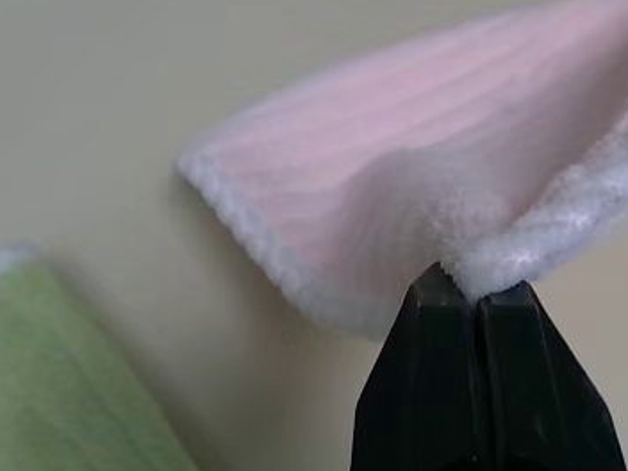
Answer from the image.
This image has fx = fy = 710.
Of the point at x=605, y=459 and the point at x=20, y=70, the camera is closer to the point at x=605, y=459.
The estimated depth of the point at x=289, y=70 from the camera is 32.4 centimeters.
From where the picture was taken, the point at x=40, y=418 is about 22.3 centimeters away.
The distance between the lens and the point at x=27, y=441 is 22.1 centimeters.
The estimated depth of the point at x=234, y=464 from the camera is 25.6 centimeters.
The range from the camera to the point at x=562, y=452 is 7.3 centimeters.
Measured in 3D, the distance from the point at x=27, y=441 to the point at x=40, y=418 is 0.7 centimeters.
